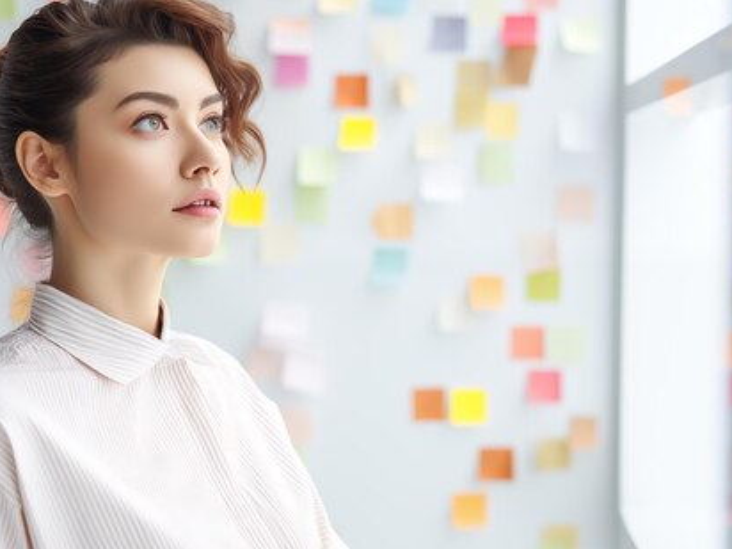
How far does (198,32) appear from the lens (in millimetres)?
1522

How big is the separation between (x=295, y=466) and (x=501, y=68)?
124 centimetres

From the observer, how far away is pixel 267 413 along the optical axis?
1.68m

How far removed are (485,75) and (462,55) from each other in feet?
0.21

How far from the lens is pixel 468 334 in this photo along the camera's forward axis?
2.65 m

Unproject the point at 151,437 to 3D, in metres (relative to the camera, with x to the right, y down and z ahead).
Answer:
(-0.25, 0.19, 1.46)

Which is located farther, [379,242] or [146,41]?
[379,242]

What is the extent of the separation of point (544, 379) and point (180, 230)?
138 centimetres

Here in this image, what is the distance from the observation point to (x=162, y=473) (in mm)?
1432

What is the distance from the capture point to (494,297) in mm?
2650

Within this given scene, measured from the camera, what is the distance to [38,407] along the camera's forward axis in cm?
137

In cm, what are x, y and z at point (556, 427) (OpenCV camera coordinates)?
(40, 32, 267)

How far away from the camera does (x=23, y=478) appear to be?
1290mm

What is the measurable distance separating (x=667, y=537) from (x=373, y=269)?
0.78 meters

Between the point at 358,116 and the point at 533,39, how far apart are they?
394mm

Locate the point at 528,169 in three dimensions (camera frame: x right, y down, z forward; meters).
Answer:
(0.34, -0.22, 2.65)

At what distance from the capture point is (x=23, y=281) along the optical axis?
2586 millimetres

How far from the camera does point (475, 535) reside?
8.76ft

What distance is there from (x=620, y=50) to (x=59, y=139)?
1491 millimetres

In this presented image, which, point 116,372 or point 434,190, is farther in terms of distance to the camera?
point 434,190
